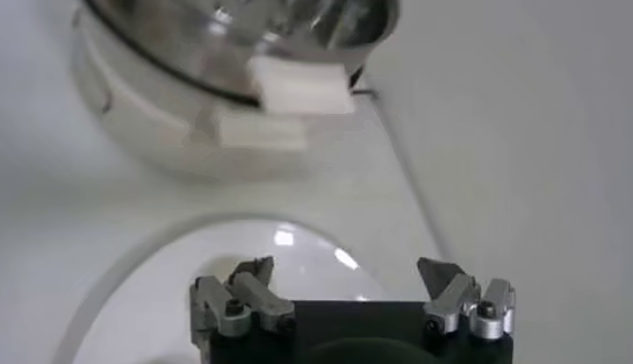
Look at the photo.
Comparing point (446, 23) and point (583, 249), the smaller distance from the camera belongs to point (583, 249).
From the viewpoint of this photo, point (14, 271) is 31.0 cm away.
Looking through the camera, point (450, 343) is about 14.4 cm away.
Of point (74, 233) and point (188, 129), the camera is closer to point (74, 233).
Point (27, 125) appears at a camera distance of 36.5 cm.
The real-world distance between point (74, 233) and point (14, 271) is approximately 4.9 cm.
